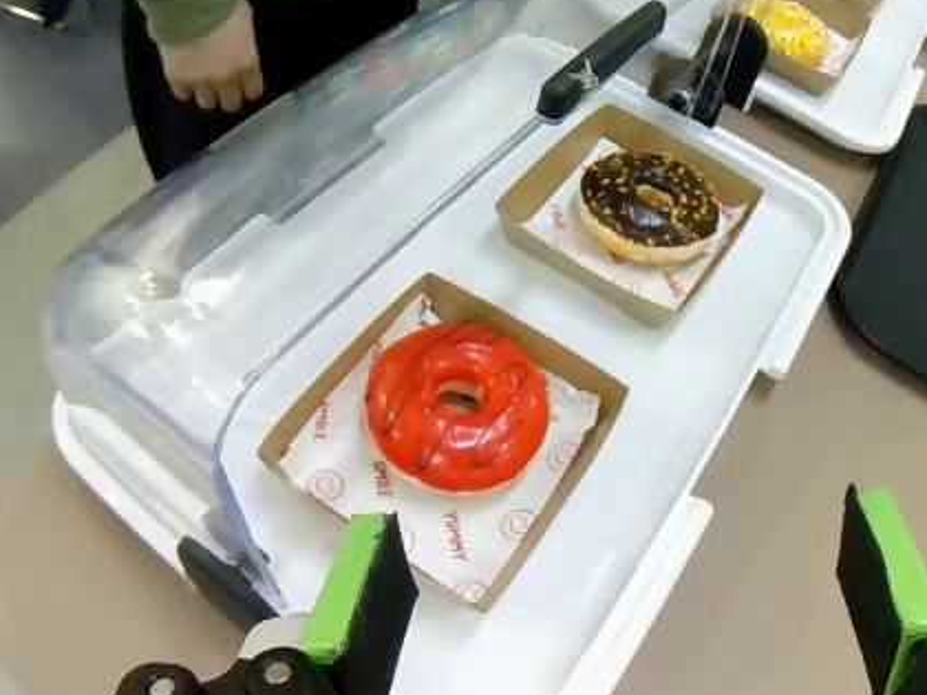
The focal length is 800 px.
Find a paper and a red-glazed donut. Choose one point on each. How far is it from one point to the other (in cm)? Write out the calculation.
Paper: at (462, 541), depth ≈ 37.6 cm
Red-glazed donut: at (457, 453), depth ≈ 37.3 cm
Gap in the image plane ≈ 4.6 cm
Depth gap = 37.6 − 37.3 = 0.3 cm
Distance = √(gap in the image plane² + depth gap²) = √(4.6² + 0.3²) = 4.6 cm
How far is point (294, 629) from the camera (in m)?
0.10
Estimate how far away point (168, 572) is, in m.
0.34
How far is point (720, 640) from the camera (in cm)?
37.5
